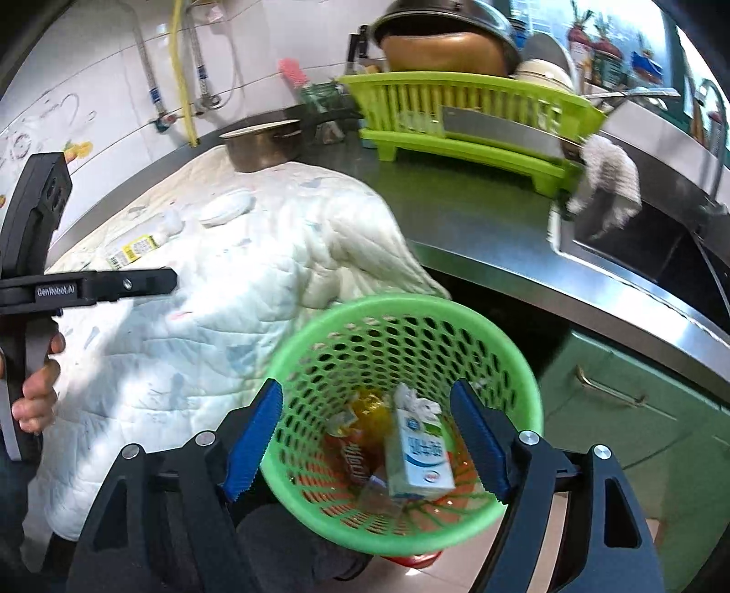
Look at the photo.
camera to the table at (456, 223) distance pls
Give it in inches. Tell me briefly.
The camera is 12.2 inches from the table at (456, 223).

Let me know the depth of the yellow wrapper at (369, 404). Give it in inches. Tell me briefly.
I'd say 14.1 inches.

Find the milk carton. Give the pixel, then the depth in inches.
(419, 449), 11.3 inches

